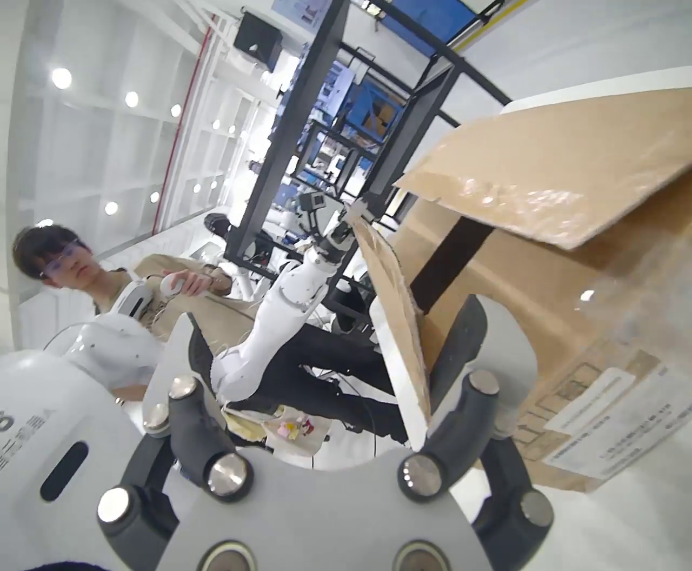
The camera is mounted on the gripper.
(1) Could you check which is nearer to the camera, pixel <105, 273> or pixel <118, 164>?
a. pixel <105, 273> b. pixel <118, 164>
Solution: a
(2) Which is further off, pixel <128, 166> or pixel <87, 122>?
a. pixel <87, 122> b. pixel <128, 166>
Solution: b
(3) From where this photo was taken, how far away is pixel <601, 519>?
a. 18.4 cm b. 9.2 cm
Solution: a
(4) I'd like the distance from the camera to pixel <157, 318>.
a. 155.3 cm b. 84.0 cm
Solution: b
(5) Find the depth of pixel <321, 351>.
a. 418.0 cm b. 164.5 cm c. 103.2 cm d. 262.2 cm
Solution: c
